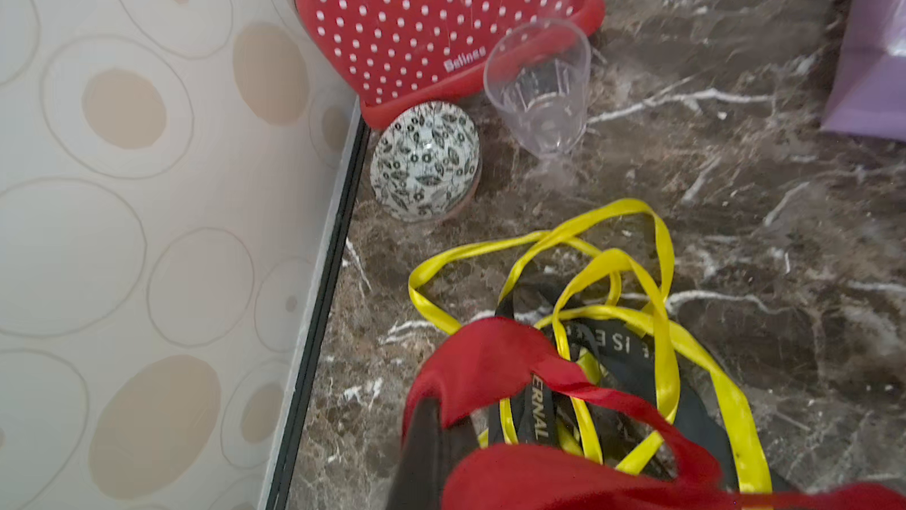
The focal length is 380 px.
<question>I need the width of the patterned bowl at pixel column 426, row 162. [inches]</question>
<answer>around 4.4 inches</answer>
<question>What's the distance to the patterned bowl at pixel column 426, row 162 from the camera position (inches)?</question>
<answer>around 16.1 inches</answer>
